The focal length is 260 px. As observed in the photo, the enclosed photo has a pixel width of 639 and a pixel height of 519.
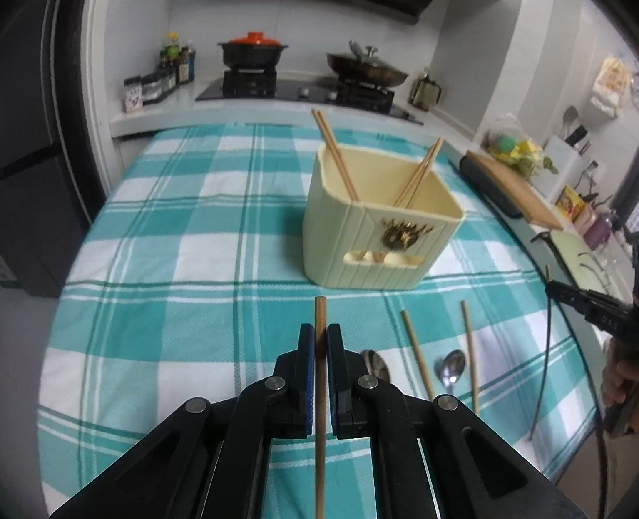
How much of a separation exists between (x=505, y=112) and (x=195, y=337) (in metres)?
1.18

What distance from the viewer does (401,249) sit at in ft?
0.83

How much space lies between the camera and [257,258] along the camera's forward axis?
1.011 feet

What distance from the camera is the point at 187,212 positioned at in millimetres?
342

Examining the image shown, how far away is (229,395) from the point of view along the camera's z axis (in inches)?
7.75

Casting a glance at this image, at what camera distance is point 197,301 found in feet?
0.83

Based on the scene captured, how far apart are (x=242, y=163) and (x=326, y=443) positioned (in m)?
0.47

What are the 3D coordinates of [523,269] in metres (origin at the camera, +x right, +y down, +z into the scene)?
(0.429, 0.017, 0.414)

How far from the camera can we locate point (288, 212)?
376mm

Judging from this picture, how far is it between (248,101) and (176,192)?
1.320 feet

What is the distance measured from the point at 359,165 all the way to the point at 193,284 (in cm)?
24.5

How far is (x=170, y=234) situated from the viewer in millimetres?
306

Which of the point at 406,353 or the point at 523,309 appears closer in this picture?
the point at 406,353

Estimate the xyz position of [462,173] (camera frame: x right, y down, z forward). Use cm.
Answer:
(41.4, -25.2, 63.3)

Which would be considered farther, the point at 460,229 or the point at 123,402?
the point at 460,229

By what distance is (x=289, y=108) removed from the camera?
1.933 ft

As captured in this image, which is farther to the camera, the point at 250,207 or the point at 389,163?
the point at 250,207

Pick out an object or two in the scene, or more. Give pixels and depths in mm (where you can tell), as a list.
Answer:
- wooden chopstick (320, 320)
- pot (253, 49): 588 mm
- pan (368, 68): 656 mm
- cream utensil holder (378, 232): 236 mm
